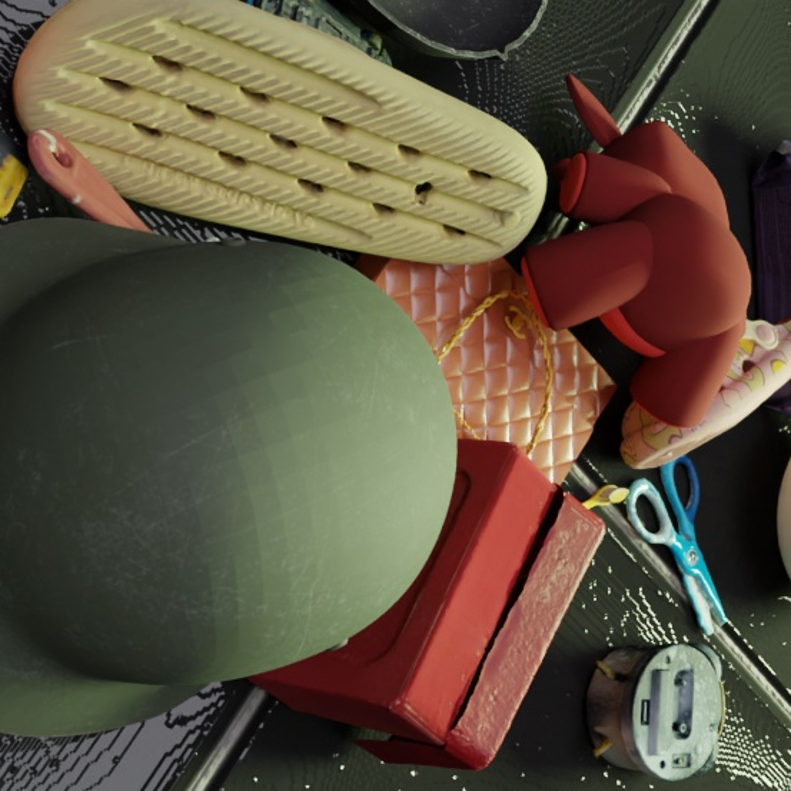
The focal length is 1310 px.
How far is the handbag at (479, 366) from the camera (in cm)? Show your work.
Edges: (360, 258), (562, 481)
Real span parallel to the image plane ~ 17.6 cm
Span in the image = sqrt((562 - 360)**2 + (481 - 258)**2) = 301 px
Depth = focal length * real span / span in the image = 1310 * 17.6 / 301 = 76.6 cm
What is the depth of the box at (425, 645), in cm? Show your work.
Edges: (572, 496), (359, 743)
Real span parallel to the image plane ~ 17.1 cm
Span in the image = sqrt((572 - 359)**2 + (743 - 496)**2) = 326 px
Depth = focal length * real span / span in the image = 1310 * 17.1 / 326 = 68.7 cm
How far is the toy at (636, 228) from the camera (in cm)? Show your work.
Edges: (660, 121), (663, 422)
Real span parallel to the image plane ~ 18.5 cm
Span in the image = sqrt((663 - 660)**2 + (422 - 121)**2) = 301 px
Depth = focal length * real span / span in the image = 1310 * 18.5 / 301 = 80.5 cm
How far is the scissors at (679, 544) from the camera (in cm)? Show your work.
Edges: (671, 461), (707, 637)
Real span parallel to the image plane ~ 12.6 cm
Span in the image = sqrt((707 - 671)**2 + (637 - 461)**2) = 180 px
Depth = focal length * real span / span in the image = 1310 * 12.6 / 180 = 91.7 cm
